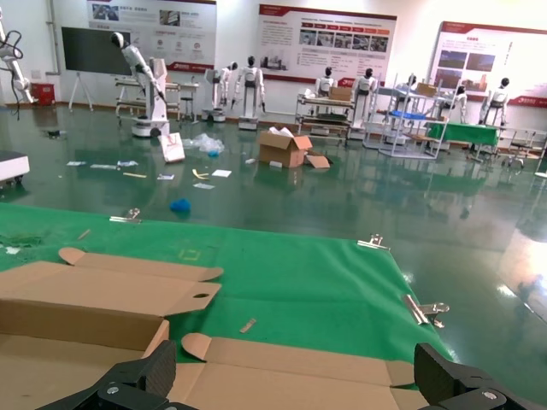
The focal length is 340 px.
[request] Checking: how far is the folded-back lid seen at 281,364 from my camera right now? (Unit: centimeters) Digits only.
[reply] 43.0
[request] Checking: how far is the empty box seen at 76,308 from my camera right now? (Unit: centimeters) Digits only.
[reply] 42.5
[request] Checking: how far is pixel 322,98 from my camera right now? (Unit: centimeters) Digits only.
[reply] 668.4
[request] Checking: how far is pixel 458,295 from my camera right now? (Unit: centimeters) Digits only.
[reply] 210.3
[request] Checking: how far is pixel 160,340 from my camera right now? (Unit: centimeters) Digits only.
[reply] 39.0
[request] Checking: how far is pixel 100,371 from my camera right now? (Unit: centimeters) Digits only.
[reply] 40.0
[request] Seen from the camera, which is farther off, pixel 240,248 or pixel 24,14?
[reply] pixel 24,14
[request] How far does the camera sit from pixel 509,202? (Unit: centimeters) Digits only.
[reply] 416.1
